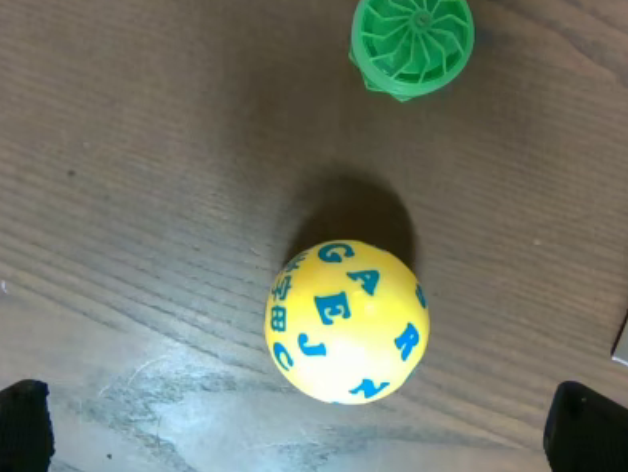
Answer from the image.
The green ridged disc at (411, 34) — depth (cm)?
~21.7 cm
how far is the spot at pixel (184, 124) from the spot at pixel (170, 260) in real life
Measure in cm.
~6.4 cm
What's the distance from my viewpoint to the spot at pixel (176, 357) (cm)?
~24.5 cm
How far from the camera would you say the spot at pixel (120, 93) is (cm)?
~23.5 cm
Can you tell how far the spot at pixel (170, 260) is from the camera (cm)?
~24.2 cm
i need the depth for the spot at pixel (462, 191)
Measure in cm.
~24.9 cm
